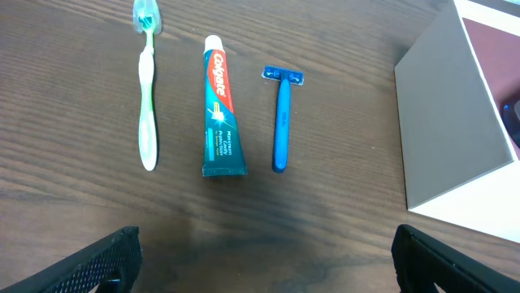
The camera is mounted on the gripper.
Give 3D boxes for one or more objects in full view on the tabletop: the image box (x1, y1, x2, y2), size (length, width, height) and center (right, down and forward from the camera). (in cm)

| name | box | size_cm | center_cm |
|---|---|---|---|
| toothpaste tube | [202, 35, 247, 177] | [13.9, 3.1, 2.1] | [-3.4, -4.1, 23.3] |

